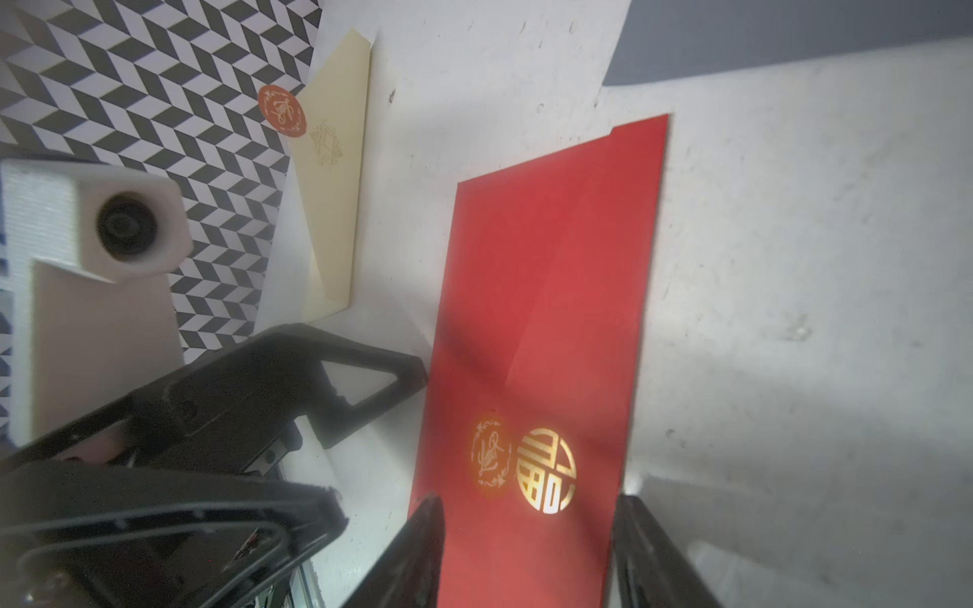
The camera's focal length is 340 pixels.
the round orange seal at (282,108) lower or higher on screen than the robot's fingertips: higher
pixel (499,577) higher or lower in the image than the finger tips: lower
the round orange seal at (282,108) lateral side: left
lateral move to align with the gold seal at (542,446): 1.1 centimeters right
